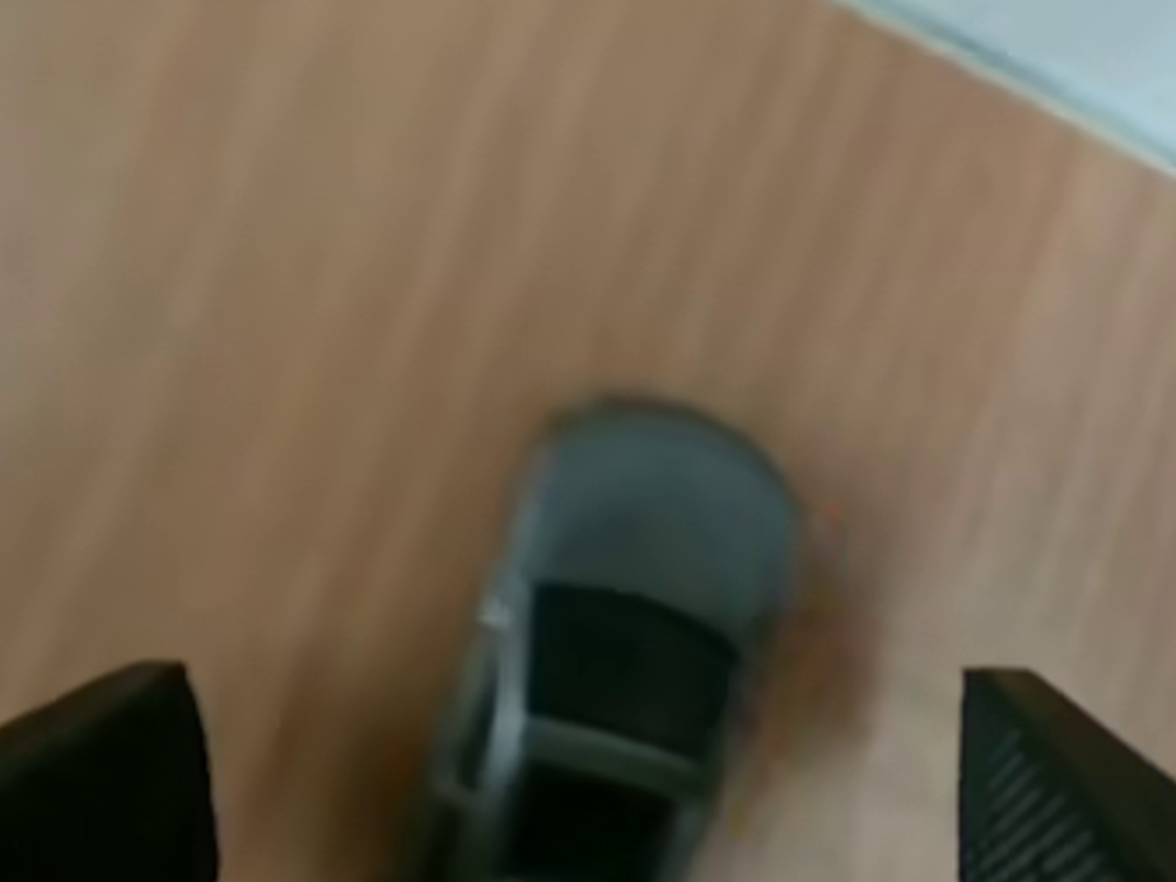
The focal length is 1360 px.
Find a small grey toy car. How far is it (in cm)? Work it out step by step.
Pixel: (638, 589)
Edge pixels: (443, 730), (708, 821)
Apparent span = sqrt((708 - 443)^2 + (821 - 730)^2) = 280 px
Real span ≈ 2.4 cm
Depth = focal length * real span / apparent span = 1360 * 2.4 / 280 = 11.7 cm
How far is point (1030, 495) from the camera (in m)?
0.144
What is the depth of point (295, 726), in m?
0.129
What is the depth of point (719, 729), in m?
0.118
